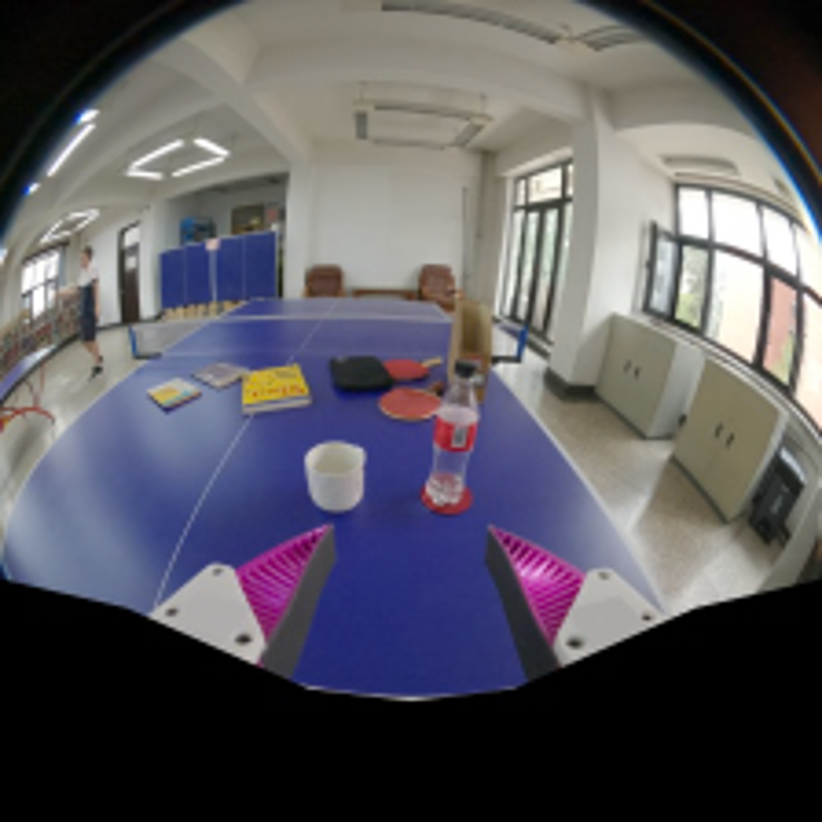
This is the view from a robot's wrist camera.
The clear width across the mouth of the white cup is 3 in.
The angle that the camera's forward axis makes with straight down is 62 degrees.
